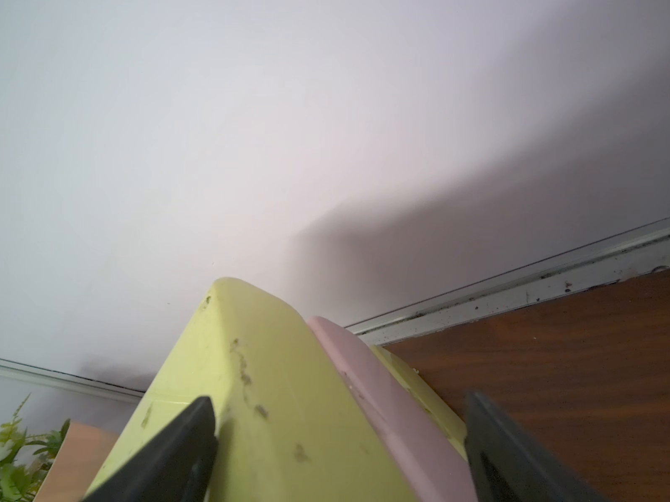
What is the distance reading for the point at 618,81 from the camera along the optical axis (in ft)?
0.502

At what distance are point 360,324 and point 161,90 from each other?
0.288m

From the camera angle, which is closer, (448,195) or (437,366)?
(448,195)

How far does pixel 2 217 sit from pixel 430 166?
0.379 metres

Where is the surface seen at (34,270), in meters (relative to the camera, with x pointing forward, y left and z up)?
(0.311, 0.347, -0.021)

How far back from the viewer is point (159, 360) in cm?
49.7

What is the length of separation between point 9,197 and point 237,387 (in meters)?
0.289

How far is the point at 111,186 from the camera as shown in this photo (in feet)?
0.708

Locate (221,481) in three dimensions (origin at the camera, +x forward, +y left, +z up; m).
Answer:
(0.083, 0.034, -0.064)

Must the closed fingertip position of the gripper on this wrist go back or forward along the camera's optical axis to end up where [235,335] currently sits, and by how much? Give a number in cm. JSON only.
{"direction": "forward", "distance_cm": 3.1}

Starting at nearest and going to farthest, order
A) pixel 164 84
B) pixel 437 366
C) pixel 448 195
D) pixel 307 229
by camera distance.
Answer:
pixel 164 84 → pixel 448 195 → pixel 307 229 → pixel 437 366

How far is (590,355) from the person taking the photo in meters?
0.208

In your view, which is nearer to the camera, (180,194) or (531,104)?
(531,104)

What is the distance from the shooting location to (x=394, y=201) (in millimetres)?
213

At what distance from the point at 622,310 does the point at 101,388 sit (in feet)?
3.205

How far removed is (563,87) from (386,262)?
0.526ft

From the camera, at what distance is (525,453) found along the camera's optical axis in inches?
2.69

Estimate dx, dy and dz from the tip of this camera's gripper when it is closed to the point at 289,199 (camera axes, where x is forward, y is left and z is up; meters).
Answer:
(0.121, 0.032, 0.087)

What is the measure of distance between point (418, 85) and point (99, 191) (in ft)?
0.816

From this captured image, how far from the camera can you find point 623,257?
22.1cm

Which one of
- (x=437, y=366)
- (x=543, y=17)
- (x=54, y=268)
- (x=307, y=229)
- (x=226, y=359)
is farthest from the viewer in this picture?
(x=54, y=268)

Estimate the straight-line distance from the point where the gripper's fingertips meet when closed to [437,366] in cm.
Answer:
20.9

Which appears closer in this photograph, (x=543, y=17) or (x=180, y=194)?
(x=543, y=17)

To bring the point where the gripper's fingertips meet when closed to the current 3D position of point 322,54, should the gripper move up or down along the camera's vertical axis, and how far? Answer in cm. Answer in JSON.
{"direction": "up", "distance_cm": 14.7}

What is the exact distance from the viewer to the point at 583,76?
5.99 inches

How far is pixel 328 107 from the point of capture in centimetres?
16.7

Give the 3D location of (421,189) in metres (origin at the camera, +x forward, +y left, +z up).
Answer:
(0.205, -0.062, 0.041)
